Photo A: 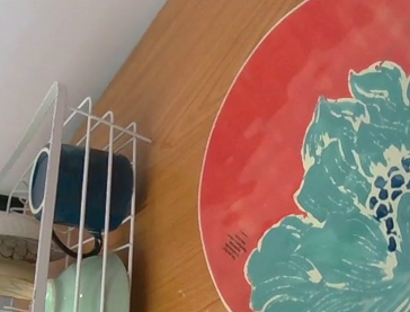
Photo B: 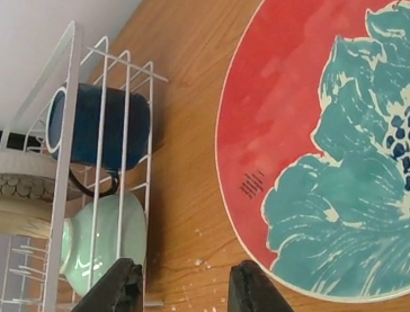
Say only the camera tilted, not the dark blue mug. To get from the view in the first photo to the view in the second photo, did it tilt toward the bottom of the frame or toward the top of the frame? Toward the bottom of the frame.
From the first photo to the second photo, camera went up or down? Down.
